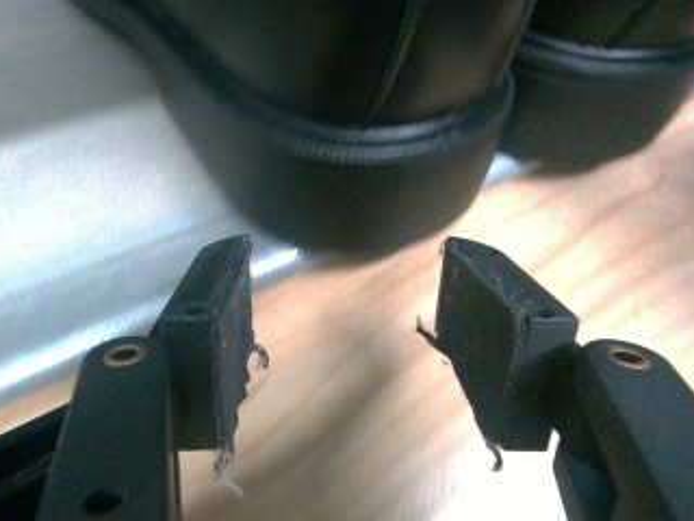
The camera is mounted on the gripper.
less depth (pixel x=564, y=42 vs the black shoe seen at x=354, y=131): black shoe seen at x=354, y=131
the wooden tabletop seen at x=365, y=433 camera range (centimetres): 12
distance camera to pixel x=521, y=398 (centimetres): 8
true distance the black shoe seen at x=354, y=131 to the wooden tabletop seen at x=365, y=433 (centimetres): 7
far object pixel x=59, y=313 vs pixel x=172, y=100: pixel x=172, y=100
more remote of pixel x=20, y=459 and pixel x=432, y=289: pixel x=432, y=289
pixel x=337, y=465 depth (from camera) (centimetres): 11
